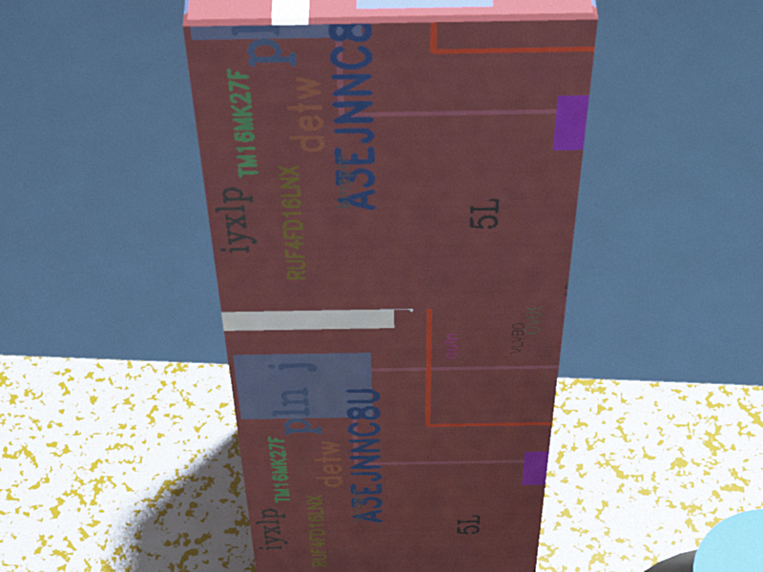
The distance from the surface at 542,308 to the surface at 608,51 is 66.1 inches.
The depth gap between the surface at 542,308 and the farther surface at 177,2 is 67.1 inches.
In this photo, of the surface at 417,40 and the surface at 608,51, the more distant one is the surface at 608,51.
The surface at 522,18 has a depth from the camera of 11.0 inches.
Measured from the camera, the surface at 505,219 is 12.5 inches away.
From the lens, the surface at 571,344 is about 66.7 inches away.
